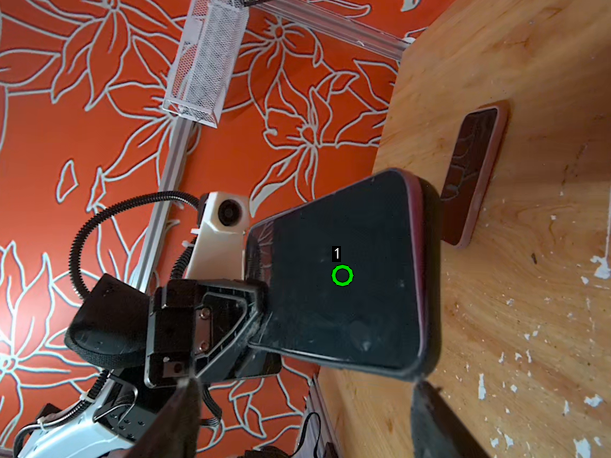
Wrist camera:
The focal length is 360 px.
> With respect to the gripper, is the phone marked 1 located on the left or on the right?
Right.
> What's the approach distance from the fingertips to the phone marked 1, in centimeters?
6.2 cm.
